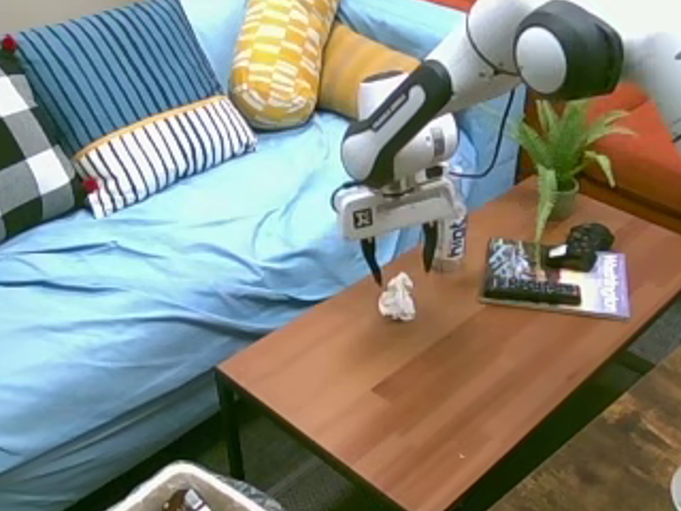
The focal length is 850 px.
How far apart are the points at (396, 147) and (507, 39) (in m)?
0.23
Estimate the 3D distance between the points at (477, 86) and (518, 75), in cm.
5.0
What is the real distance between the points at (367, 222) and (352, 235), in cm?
3.1
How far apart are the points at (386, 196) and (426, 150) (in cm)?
16.0
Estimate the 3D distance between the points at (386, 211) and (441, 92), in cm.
35.1
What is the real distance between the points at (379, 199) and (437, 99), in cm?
32.5
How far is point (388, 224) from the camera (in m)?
1.37
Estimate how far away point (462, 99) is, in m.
1.04
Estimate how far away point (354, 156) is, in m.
1.17
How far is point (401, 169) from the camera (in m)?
1.19
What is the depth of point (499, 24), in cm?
96.1
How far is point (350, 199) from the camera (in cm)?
133.1
